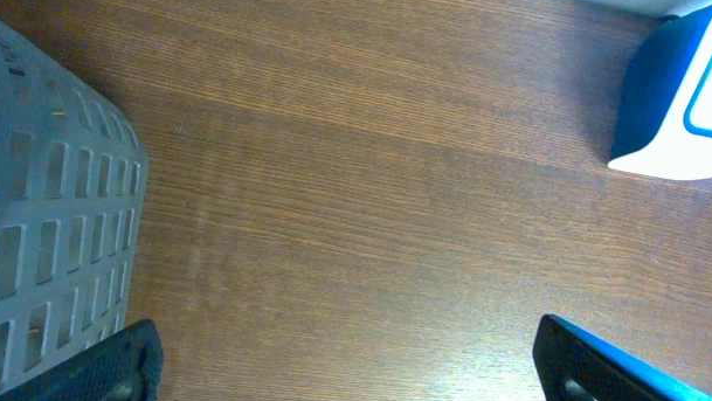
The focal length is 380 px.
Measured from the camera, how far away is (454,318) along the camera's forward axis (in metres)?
0.331

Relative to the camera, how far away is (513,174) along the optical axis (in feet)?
1.104

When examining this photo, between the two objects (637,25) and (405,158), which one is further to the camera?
(637,25)

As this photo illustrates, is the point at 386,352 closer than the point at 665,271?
Yes

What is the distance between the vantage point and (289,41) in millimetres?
316

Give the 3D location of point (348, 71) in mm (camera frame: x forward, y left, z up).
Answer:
(321, 6, 108)

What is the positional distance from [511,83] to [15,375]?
376 millimetres

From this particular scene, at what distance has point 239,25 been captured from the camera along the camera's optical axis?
1.021 feet

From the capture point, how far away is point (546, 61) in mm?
339

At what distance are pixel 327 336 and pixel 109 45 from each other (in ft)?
0.974

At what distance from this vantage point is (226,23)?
31.0cm

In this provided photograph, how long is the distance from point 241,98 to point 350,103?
0.090 meters

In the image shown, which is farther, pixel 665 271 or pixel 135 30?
pixel 665 271

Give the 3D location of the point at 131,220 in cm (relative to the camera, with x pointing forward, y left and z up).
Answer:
(27.9, 16.7, -1.5)

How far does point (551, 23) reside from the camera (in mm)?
340

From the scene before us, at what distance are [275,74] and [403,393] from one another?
0.962ft

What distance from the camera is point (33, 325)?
159 mm

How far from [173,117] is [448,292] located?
0.897ft

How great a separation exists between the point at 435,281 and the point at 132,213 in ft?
0.811

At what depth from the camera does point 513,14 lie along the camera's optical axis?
336mm

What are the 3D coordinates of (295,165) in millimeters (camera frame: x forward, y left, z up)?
(316, 51, 29)
